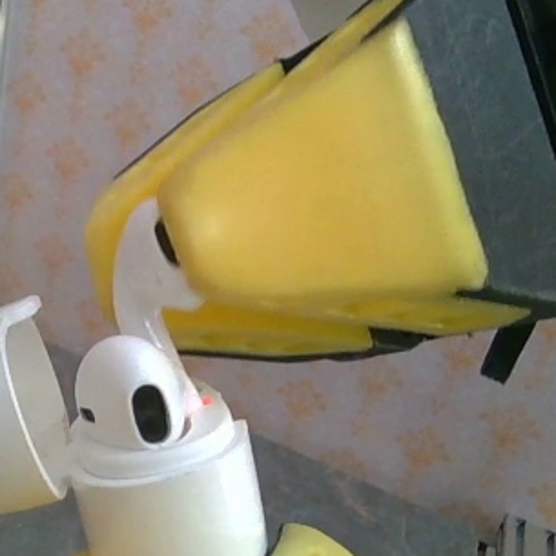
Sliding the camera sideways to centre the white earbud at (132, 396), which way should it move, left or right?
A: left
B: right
A
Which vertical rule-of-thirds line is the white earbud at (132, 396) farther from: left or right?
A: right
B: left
A
